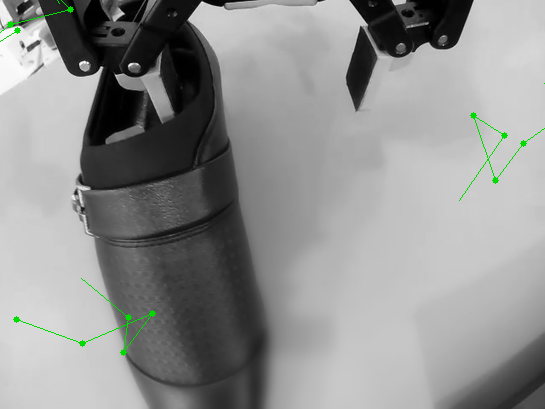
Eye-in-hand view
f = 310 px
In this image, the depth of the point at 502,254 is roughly 6.9 inches.
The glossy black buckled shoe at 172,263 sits 4.7 inches from the camera.
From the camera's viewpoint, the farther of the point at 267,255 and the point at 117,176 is the point at 267,255.
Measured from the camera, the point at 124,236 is 4.5 inches away.
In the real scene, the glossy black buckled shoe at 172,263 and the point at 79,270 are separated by 5.0 inches, point to point.
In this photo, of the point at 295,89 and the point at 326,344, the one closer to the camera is the point at 326,344.
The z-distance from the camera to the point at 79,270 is 7.6 inches.
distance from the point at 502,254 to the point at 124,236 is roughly 9.3 inches
